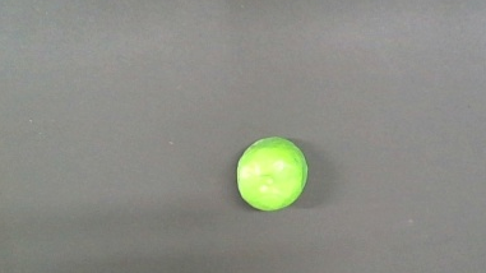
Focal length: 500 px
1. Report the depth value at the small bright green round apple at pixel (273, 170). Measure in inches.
19.5 in.
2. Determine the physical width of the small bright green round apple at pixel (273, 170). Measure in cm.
7.2 cm.
